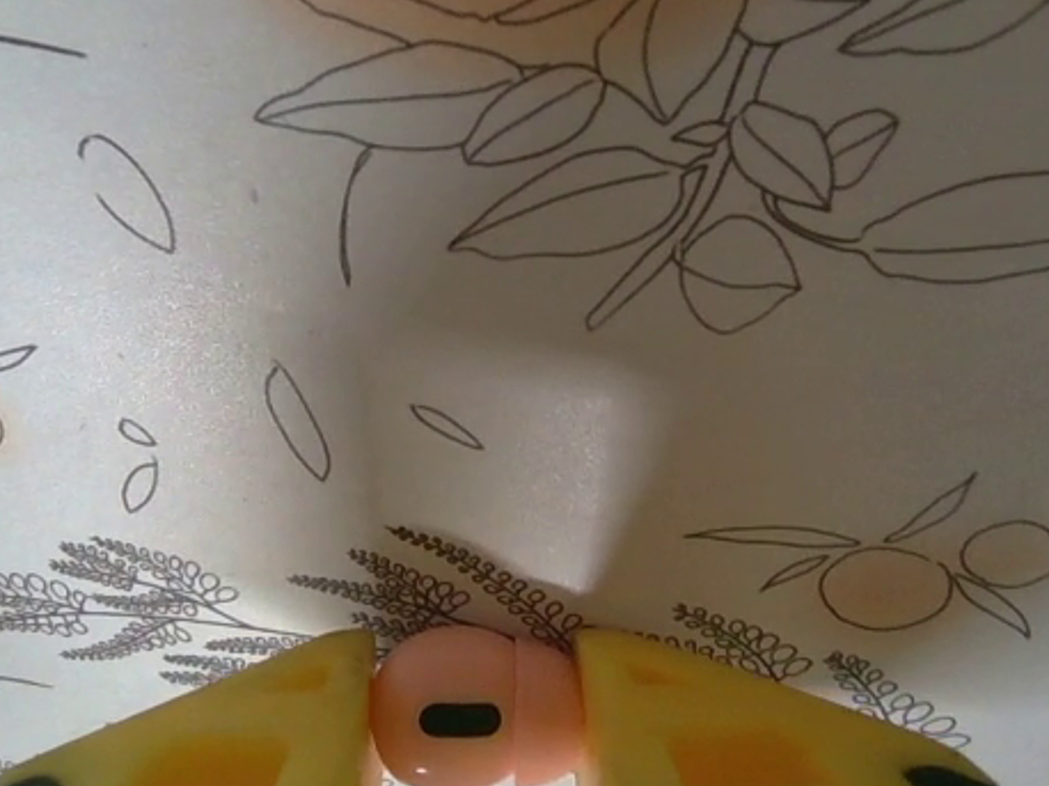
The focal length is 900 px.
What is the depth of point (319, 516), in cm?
8.7
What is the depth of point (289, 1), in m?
0.062
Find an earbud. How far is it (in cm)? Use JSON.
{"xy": [472, 706], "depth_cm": 8.6}
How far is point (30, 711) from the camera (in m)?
0.112
